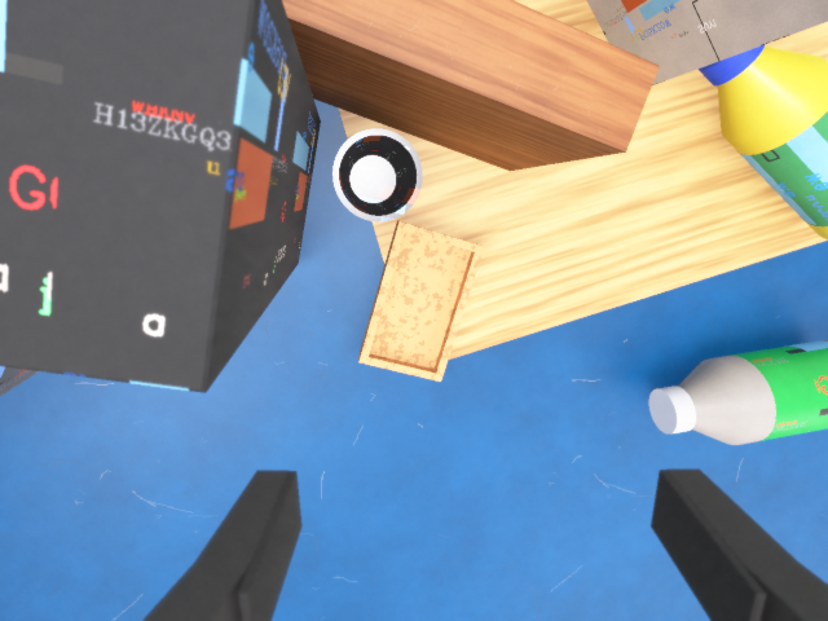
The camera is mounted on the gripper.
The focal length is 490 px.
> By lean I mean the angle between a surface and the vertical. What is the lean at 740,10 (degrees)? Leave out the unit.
0
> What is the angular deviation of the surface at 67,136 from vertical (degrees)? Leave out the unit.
90
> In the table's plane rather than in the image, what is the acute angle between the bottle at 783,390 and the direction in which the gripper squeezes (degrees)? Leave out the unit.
6
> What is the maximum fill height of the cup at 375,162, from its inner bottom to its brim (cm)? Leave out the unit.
4.6
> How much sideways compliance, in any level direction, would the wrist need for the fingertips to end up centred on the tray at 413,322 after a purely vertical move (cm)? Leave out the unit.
2.4
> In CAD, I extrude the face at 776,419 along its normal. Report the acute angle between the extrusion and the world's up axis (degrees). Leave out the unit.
6
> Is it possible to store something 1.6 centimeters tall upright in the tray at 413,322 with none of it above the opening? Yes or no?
No
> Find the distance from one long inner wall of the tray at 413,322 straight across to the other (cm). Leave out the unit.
4.5
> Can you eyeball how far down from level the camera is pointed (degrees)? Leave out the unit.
75
